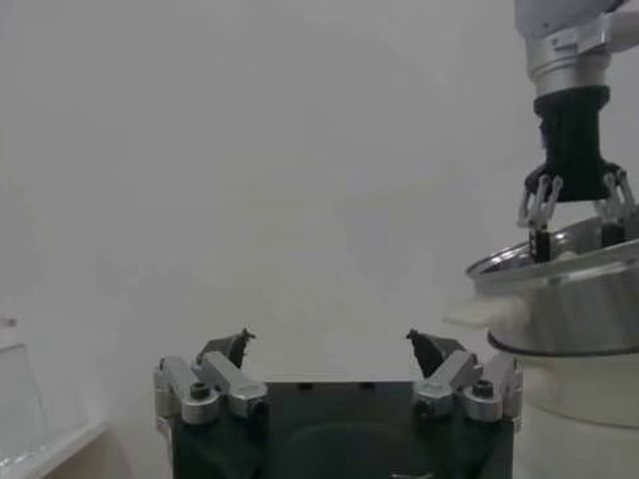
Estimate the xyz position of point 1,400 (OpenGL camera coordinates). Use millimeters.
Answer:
(-441, -222, -573)

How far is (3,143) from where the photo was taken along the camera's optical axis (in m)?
0.629

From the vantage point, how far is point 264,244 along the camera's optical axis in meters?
0.651

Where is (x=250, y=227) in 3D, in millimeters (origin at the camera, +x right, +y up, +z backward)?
(-105, 19, -649)

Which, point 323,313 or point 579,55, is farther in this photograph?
point 323,313

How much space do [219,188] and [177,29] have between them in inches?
9.62

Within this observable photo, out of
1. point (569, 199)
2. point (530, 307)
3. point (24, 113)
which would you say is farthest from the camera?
point (24, 113)

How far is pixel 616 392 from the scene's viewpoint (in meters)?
0.309

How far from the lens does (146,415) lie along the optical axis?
2.168 feet

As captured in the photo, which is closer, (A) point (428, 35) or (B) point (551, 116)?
(B) point (551, 116)

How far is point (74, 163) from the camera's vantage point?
63.6 centimetres

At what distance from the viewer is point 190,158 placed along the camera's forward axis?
2.106ft

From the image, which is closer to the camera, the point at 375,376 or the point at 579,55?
the point at 579,55

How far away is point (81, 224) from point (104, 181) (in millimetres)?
75

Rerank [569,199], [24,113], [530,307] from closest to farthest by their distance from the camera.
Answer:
1. [530,307]
2. [569,199]
3. [24,113]

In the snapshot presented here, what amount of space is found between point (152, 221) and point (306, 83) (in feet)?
1.025

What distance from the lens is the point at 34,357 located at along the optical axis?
25.67 inches

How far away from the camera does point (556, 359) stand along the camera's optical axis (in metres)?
0.331

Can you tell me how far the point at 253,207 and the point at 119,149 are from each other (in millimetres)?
222

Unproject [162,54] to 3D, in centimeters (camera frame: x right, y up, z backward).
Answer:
(-23.7, 27.8, -63.3)

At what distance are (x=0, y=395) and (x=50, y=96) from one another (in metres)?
0.435

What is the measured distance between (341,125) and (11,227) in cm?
52.9

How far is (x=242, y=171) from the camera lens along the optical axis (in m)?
0.645
